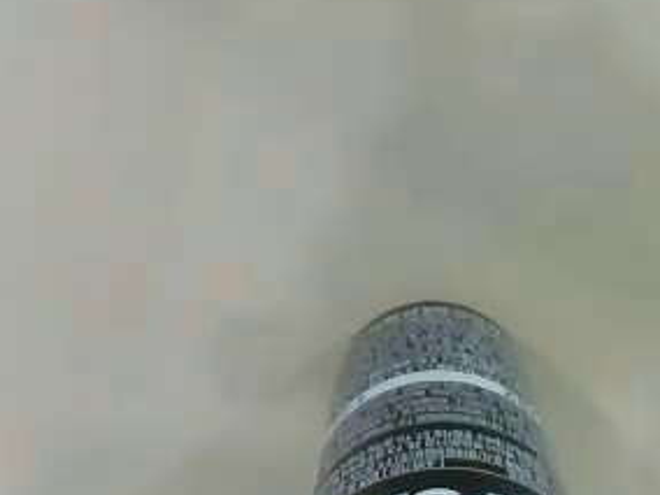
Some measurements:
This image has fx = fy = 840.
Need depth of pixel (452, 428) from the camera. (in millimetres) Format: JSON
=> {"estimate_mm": 148}
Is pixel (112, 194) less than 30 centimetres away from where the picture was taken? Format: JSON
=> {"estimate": true}
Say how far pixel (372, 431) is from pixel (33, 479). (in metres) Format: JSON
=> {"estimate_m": 0.170}
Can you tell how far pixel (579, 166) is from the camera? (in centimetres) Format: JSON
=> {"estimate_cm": 24.3}
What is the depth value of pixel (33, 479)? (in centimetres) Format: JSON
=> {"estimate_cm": 27.5}
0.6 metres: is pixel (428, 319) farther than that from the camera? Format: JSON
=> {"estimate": false}
